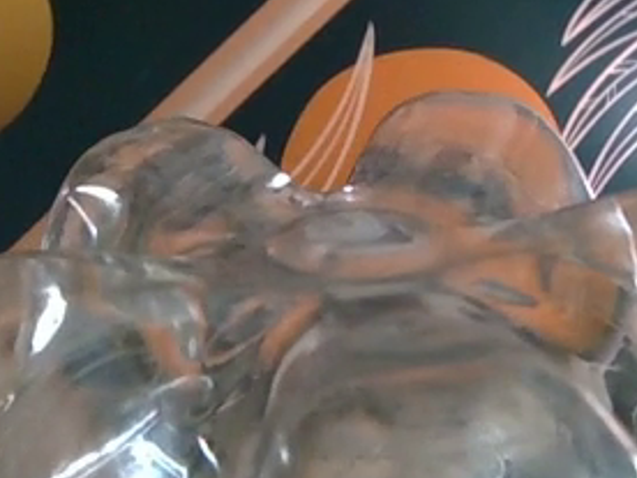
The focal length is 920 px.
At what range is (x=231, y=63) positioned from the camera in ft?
2.287

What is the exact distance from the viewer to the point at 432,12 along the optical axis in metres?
0.693

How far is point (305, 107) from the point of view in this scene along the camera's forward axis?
0.703 m

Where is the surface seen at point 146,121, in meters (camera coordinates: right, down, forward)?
(-0.131, -0.090, 0.702)

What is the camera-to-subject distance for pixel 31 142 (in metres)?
0.703

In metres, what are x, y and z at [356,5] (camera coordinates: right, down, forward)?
(0.029, -0.177, 0.691)

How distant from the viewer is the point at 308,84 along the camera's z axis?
0.700 metres

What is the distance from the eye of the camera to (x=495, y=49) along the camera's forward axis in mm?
697

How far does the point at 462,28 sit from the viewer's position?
0.695 meters

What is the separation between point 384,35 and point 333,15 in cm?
4.2

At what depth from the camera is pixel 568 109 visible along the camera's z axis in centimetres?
70.5

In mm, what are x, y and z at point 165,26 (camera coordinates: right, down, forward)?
(-115, -161, 692)

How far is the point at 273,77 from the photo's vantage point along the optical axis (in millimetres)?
699
